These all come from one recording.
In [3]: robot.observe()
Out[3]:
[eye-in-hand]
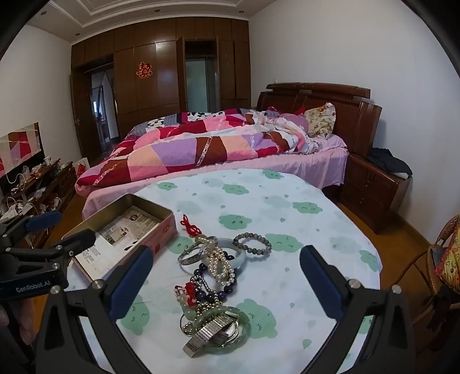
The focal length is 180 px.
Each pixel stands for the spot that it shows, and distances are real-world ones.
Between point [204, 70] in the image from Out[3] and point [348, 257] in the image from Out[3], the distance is 4.3 m.
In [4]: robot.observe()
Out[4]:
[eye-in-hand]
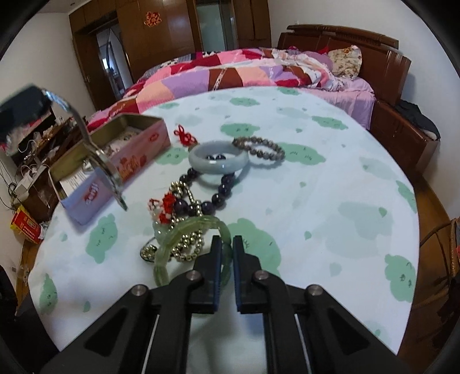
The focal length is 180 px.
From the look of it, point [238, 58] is 0.9 m from the camera.
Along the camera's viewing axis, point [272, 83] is 0.8 m out.
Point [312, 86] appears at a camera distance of 0.8 m.
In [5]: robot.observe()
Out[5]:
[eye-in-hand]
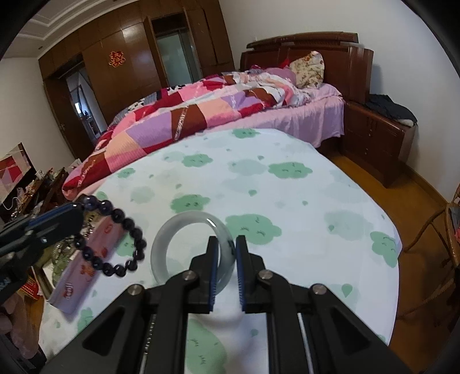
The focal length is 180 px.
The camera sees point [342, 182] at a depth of 0.2 m.
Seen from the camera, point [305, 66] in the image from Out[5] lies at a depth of 1.1 m.
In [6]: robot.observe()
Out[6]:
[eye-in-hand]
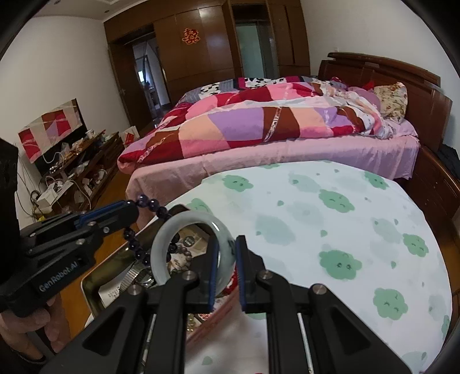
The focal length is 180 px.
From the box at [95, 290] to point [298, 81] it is 2.2 m.
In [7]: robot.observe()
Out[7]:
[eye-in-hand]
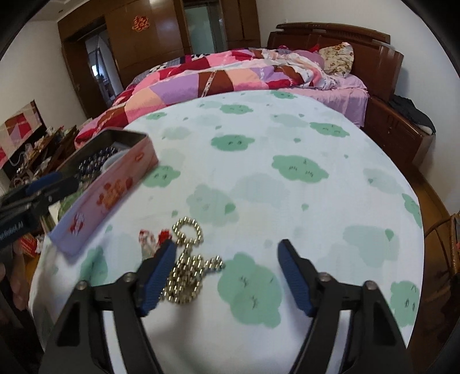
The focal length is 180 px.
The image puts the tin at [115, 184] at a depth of 0.2 m.
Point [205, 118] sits 0.3 m from the camera.
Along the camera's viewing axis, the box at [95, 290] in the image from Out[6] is 0.2 m out.
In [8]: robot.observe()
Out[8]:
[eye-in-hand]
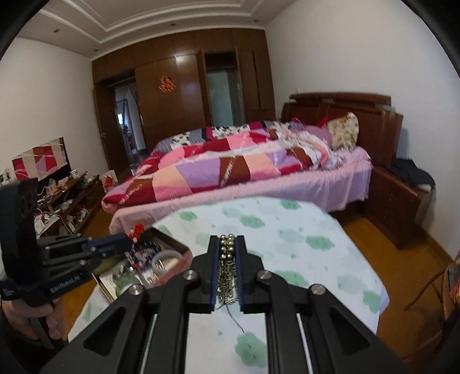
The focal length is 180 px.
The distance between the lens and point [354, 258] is 0.3 m.
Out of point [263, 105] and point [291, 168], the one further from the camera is point [263, 105].
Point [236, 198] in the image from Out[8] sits 1.0 m from the camera.
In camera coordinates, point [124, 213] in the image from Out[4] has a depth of 0.2 m.
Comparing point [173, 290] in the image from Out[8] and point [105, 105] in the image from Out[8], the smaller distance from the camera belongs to point [173, 290] in the image from Out[8].
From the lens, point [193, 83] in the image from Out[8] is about 2.7 m away.
